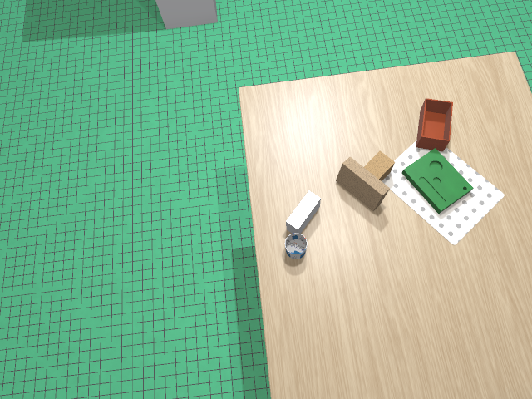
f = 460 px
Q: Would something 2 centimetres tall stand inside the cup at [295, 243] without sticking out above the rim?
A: Yes
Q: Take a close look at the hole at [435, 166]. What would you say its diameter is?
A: 4 centimetres
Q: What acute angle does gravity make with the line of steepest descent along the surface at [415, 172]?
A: 90 deg
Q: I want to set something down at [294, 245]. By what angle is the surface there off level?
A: 1 deg
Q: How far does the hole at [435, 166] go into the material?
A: 1 centimetre
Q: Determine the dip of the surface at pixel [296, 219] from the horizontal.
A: 0 deg
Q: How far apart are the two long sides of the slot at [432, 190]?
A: 2 centimetres
